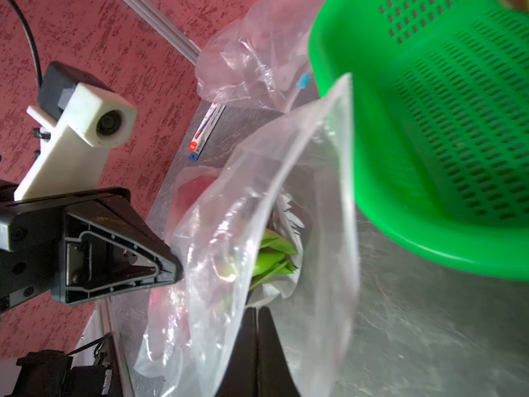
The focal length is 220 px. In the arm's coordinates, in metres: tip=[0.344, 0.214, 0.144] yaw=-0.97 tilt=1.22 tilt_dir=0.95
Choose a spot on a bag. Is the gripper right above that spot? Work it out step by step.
Bag: pixel (251, 66)
Where the gripper would land: (374, 341)
Error right in the picture ≈ -0.052 m
Error up in the picture ≈ 0.323 m
Picture right, in the arm's axes = (cos(yaw), sin(yaw)) = (cos(-0.97), sin(-0.97)) = (0.565, -0.825)
Picture up, in the arm's axes = (-sin(yaw), cos(yaw)) = (0.825, 0.565)
Move = error right × picture right + error up × picture up = -0.052 × (0.565, -0.825) + 0.323 × (0.825, 0.565) = (0.237, 0.225) m
Target = tip + move = (0.344, 0.214) + (0.237, 0.225) = (0.581, 0.439) m
Distance to move = √(0.237² + 0.225²) = 0.327 m
Lined up (within 0.02 m)? 0.327 ≥ 0.02, so no
